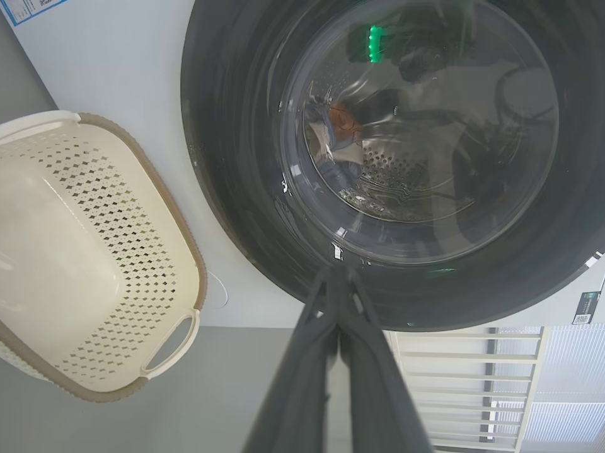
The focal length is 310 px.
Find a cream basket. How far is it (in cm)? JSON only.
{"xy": [76, 275], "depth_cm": 41.5}
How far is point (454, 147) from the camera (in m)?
0.34
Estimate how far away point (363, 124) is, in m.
0.36
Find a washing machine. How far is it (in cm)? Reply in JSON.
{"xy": [465, 146], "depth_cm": 33.8}
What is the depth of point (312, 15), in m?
0.27
